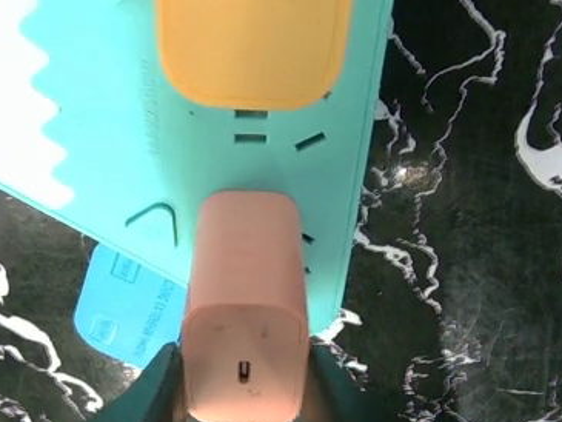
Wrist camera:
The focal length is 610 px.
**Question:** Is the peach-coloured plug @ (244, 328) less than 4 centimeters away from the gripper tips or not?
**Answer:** Yes.

